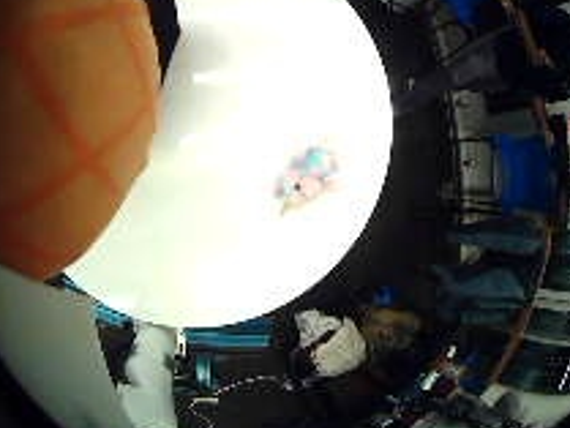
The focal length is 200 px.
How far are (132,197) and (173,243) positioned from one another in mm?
124

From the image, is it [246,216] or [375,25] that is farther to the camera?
[375,25]

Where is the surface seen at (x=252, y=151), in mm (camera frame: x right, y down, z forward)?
(-71, -129, 414)

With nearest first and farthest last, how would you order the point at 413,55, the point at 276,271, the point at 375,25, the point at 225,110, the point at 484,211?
the point at 225,110, the point at 276,271, the point at 484,211, the point at 375,25, the point at 413,55

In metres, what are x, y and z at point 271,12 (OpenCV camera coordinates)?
(-0.052, -0.494, 0.343)

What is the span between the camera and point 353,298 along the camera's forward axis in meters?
1.406

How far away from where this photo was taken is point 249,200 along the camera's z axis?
0.433 meters

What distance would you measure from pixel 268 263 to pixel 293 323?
3.758 ft

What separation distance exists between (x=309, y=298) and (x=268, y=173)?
1201 millimetres

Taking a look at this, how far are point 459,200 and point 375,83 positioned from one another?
1.872m

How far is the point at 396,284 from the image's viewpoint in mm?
1662

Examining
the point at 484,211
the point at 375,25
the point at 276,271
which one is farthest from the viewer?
the point at 375,25

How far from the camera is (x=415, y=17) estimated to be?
51.36 inches

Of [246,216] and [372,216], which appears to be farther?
[372,216]

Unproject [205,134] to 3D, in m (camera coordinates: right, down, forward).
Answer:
(-0.166, -0.151, 0.380)

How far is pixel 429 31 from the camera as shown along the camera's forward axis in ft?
4.541

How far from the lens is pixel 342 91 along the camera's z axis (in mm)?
443

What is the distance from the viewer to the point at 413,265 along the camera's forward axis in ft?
5.574

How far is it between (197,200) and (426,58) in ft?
8.463

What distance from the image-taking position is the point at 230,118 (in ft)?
1.268

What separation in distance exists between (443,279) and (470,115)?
1.941 meters

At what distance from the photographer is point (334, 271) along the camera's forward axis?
142.3 cm
